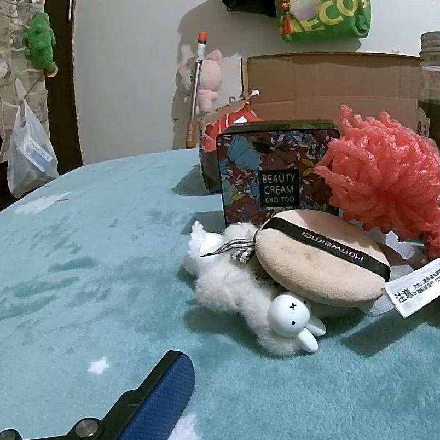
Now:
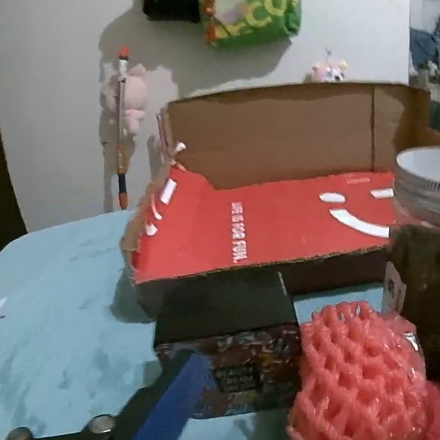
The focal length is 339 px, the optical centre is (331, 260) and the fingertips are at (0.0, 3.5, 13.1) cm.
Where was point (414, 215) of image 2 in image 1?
[432, 61]
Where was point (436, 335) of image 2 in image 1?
out of view
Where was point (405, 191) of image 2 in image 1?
[426, 47]
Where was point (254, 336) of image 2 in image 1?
[301, 137]
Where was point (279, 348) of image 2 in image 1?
[320, 155]
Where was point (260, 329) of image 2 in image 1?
[308, 131]
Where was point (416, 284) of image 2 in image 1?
[438, 119]
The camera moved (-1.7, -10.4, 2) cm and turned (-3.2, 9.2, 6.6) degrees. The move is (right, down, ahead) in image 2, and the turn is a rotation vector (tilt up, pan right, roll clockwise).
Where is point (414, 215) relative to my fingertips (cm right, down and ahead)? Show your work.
Same point in image 1: (432, 61)
Lens distortion: too large to triangulate
Estimated depth ≈ 13.6 cm
Right of the camera = (x - centre x) * depth / focal length = (414 - 331) * 13.6 / 339 = 3.3 cm
Down from the camera = (y - centre y) * depth / focal length = (215 - 260) * 13.6 / 339 = -1.8 cm
Offset = (right, down, depth) - fingertips = (3.3, -1.8, 13.6) - (0.0, 3.5, 13.1) = (3.3, -5.3, 0.5) cm
If I closed now, would that point be between the fingertips? no
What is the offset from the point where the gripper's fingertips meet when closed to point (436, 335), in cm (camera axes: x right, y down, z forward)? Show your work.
Same point in image 1: out of view, so can't triangulate
Estimated depth ≈ 15.6 cm
Right of the camera ≈ 5.1 cm
Down from the camera ≈ 3.6 cm
Offset = (right, down, depth) - fingertips = (5.1, 3.6, 15.6) - (0.0, 3.5, 13.1) = (5.1, 0.1, 2.5) cm
If I closed now, would that point be between the fingertips? no
